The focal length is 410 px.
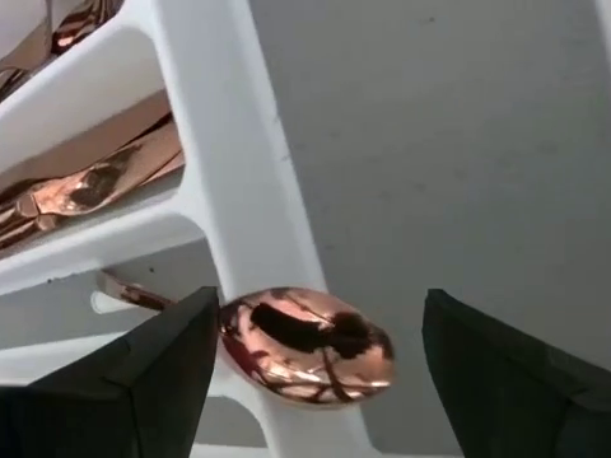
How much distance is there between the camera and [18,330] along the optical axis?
24.6 centimetres

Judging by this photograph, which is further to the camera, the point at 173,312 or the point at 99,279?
the point at 99,279

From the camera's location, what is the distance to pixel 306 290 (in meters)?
0.119

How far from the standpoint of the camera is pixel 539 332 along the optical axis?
0.422 ft

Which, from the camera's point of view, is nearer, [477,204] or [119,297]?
[477,204]

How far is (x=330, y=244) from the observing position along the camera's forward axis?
15.3 cm

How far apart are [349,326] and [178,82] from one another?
0.095 m

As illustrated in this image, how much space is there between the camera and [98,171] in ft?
0.606

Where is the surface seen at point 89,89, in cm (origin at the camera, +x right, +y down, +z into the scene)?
(-8.6, -5.6, 15.9)

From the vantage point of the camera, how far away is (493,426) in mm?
77

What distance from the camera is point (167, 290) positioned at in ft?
0.619

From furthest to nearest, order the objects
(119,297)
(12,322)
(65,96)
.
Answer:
(12,322)
(119,297)
(65,96)

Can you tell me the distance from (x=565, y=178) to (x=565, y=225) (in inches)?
0.53

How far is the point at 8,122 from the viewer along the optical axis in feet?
0.556

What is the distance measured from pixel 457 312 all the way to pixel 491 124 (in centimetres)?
6.4

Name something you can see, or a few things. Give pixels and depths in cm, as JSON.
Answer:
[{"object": "copper spoon", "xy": [306, 344], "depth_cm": 11.2}]

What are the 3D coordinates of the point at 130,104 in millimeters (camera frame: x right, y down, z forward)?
(-76, -53, 173)

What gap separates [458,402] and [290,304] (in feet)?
0.159
